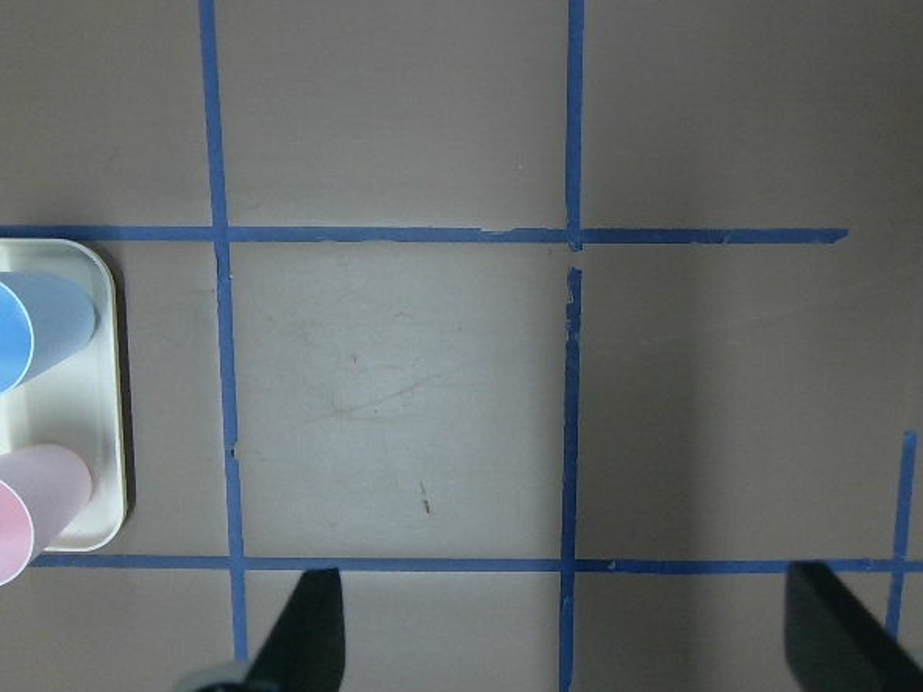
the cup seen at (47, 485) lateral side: left
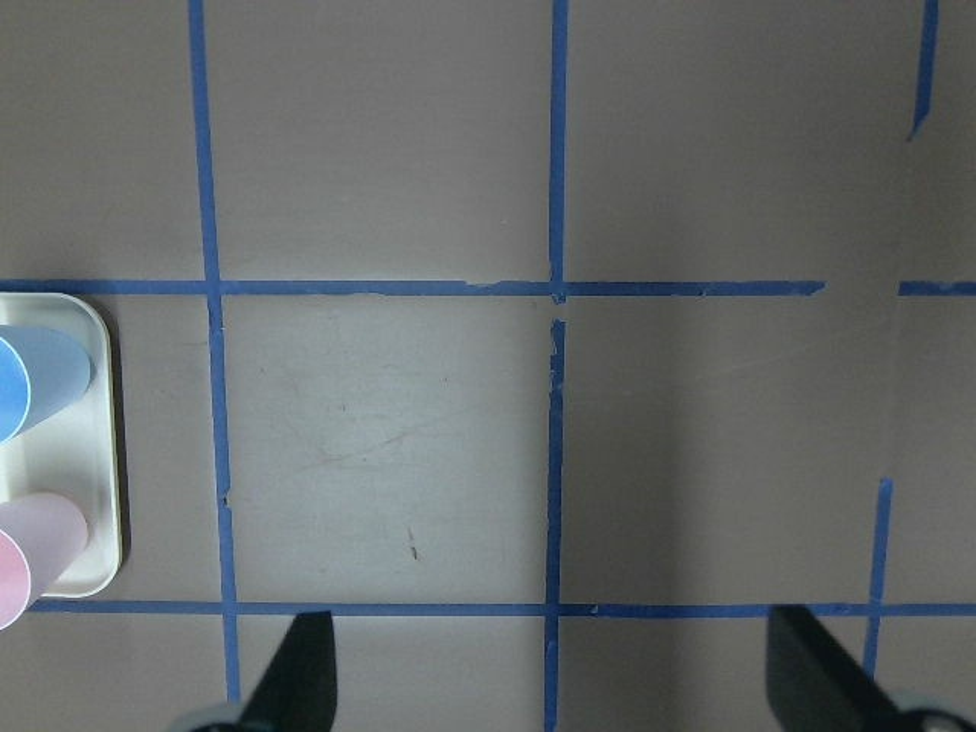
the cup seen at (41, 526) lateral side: left
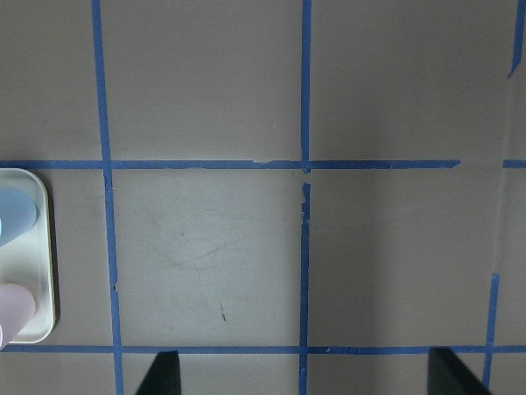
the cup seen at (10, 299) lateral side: left
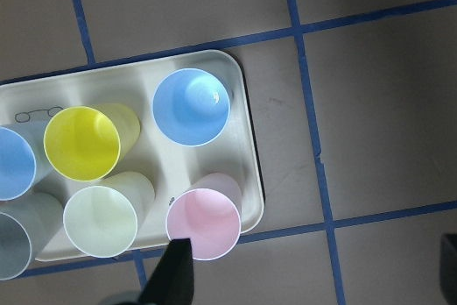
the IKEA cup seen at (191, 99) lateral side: left
